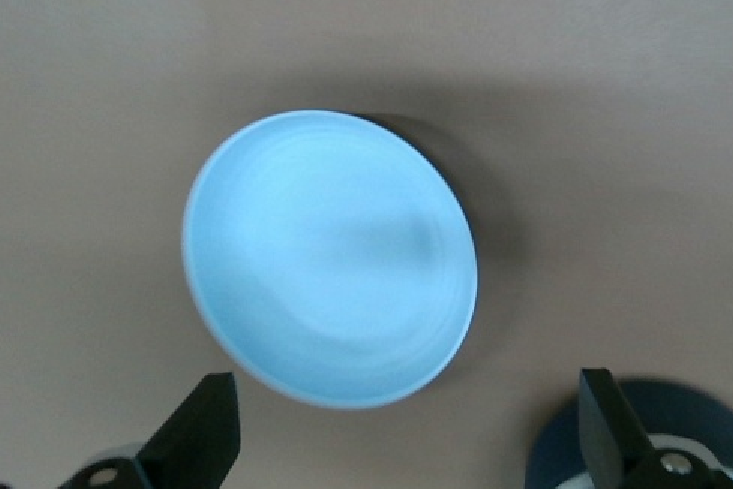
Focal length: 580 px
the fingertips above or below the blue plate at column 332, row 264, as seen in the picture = below
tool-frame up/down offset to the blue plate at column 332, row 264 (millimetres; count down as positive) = 30
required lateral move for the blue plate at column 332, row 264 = left
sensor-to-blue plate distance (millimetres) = 389
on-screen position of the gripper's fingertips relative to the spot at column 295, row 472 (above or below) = above
